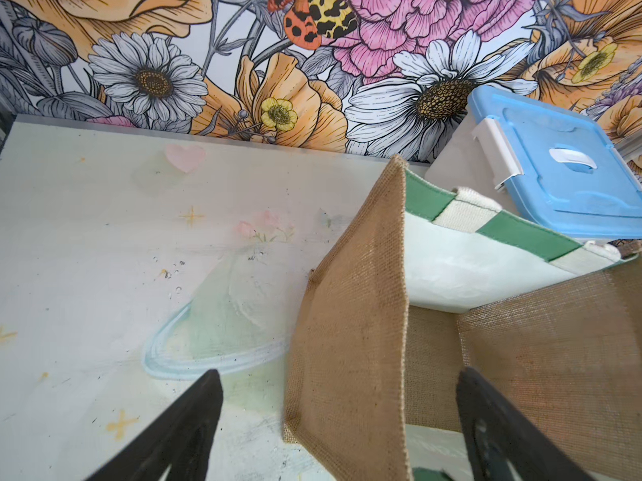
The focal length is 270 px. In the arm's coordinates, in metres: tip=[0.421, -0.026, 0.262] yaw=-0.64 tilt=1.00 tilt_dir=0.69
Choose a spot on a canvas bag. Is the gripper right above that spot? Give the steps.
Canvas bag: pixel (578, 348)
Spot straight below the gripper: (267, 385)
Gap right in the image ~ 0.280 m
Gap up in the image ~ 0.029 m
Image right, in the arm's axes = (cos(yaw), sin(yaw)) = (cos(-0.64), sin(-0.64)) = (0.802, -0.597)
Image up, in the arm's axes = (-sin(yaw), cos(yaw)) = (0.597, 0.802)
Move = gap right * image right + gap up * image up = 0.280 * (0.802, -0.597) + 0.029 * (0.597, 0.802) = (0.242, -0.144) m
Goal = tip + move = (0.421, -0.026) + (0.242, -0.144) = (0.663, -0.170) m
Length of the move = sqrt(0.242**2 + (-0.144)**2) = 0.282 m
Lined up (within 0.02 m)? 0.282 >= 0.02, so no
